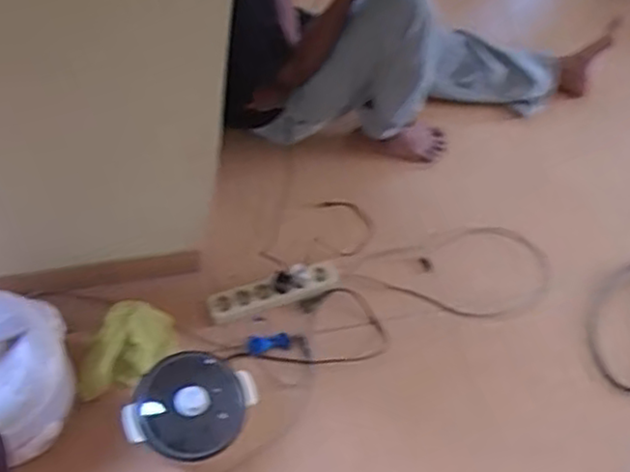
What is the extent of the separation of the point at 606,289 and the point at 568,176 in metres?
0.329

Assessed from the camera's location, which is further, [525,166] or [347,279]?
[525,166]

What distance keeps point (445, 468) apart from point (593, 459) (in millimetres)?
326

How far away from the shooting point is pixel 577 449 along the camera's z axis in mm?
1490

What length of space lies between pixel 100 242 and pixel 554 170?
111.8cm

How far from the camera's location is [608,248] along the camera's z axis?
5.735ft

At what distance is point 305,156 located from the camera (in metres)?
1.639

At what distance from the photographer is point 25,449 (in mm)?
1166

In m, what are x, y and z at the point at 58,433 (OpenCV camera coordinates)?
(-0.465, 0.359, 1.262)

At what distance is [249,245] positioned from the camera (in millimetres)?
1524

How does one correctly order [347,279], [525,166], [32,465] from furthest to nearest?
[525,166]
[347,279]
[32,465]

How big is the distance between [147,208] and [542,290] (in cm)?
93.9

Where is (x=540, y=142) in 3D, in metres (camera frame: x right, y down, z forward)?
(0.570, -0.238, 1.791)

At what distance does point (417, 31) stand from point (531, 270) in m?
0.659

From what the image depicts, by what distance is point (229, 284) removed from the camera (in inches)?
58.07

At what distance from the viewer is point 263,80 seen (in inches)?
58.43

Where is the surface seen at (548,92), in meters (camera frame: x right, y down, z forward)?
(0.606, -0.375, 1.838)

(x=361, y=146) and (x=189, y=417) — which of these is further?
(x=361, y=146)

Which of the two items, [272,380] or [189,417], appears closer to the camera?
[189,417]

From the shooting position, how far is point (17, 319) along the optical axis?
3.694 ft

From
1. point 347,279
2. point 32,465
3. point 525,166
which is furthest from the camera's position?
point 525,166

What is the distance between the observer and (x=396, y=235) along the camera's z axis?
1629 mm

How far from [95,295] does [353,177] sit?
643 mm
